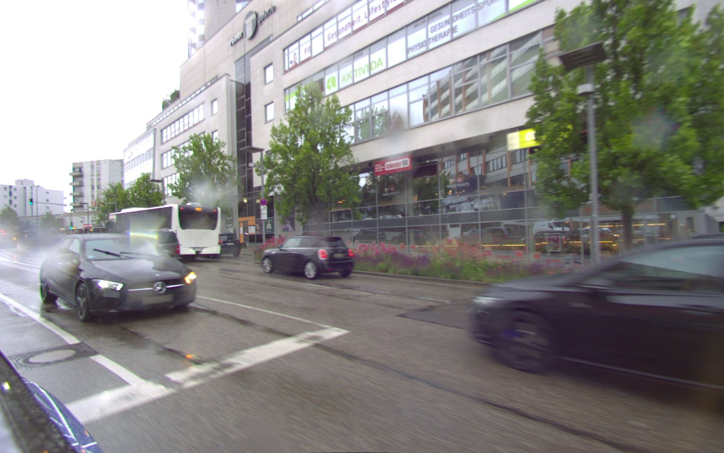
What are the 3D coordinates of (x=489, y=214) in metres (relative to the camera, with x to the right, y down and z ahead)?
(7.59, -0.57, 21.48)

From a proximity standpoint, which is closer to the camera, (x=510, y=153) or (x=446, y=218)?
(x=510, y=153)

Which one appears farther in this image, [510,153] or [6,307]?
[510,153]

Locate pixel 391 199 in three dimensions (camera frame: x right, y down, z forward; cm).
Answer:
(249, -179, 2696)

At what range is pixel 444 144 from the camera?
2247 cm

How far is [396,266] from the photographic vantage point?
13.2 metres

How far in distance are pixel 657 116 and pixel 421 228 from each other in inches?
646

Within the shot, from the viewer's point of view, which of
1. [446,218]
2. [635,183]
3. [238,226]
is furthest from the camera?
[238,226]

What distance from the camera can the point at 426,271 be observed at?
1200cm

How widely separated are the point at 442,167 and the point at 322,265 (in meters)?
14.5

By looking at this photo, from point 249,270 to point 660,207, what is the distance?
17402 mm

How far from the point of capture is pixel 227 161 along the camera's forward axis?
40733 mm

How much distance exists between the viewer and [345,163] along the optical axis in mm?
27434

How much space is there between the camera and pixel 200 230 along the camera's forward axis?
18841mm

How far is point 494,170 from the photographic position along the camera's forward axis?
21.8 m

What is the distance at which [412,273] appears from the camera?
1247 cm

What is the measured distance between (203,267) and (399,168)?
42.4ft

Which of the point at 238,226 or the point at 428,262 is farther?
the point at 238,226

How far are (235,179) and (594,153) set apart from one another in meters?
37.1

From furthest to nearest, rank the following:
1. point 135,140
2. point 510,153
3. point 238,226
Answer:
point 135,140 → point 238,226 → point 510,153

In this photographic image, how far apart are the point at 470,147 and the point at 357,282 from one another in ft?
50.0

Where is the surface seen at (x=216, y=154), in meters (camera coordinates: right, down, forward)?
(-13.60, -6.64, 36.58)

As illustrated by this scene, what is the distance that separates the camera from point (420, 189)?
1300 inches
